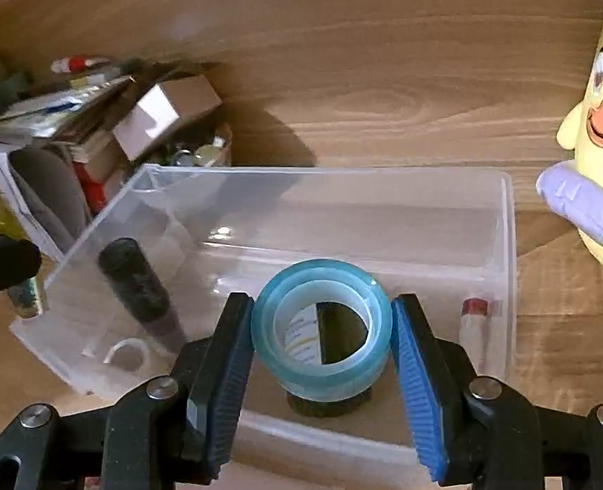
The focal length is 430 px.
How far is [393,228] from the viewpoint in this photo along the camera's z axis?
10.71 inches

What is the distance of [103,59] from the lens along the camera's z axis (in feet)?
1.242

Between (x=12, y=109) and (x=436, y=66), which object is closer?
(x=436, y=66)

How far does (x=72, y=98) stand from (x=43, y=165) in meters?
0.065

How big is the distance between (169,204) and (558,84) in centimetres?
32.1

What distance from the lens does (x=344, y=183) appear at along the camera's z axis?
10.17 inches

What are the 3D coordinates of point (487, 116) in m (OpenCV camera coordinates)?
(0.151, -0.102, 0.315)

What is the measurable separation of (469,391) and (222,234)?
0.278 metres

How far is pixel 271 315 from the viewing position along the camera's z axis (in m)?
0.121

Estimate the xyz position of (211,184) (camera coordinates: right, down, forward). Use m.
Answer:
(-0.064, -0.042, 0.296)

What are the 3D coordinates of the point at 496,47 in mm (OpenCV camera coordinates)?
(145, -145, 273)

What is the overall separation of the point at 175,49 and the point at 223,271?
208 mm

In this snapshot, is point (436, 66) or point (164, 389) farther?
point (436, 66)

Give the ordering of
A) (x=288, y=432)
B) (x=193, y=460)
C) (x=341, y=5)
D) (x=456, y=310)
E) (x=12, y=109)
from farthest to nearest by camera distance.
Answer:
(x=12, y=109) → (x=341, y=5) → (x=456, y=310) → (x=288, y=432) → (x=193, y=460)

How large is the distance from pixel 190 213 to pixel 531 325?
0.841 feet

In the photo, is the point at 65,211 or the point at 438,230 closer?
the point at 438,230

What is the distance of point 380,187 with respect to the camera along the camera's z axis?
0.252 m

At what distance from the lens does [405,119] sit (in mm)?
341

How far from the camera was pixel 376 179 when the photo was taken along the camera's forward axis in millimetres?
248

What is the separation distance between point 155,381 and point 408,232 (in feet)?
0.705

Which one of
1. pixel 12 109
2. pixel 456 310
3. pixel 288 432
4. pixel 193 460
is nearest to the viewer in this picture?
pixel 193 460

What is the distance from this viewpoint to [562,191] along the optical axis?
0.669 feet

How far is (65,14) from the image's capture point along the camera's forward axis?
1.168 feet
